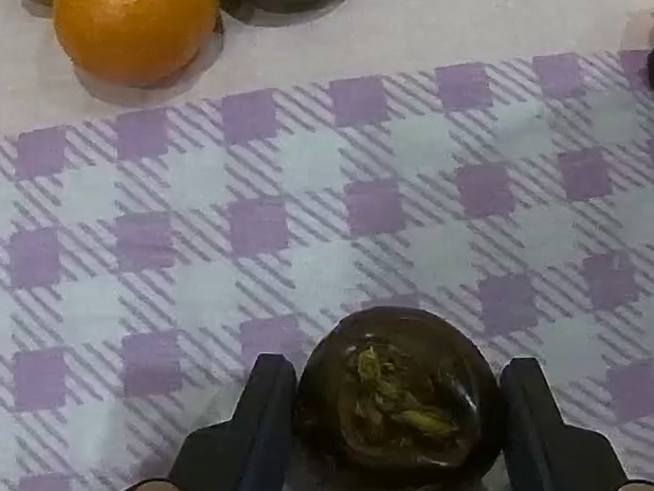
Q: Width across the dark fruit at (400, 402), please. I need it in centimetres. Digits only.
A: 3.7
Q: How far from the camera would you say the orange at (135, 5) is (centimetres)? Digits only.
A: 12.5
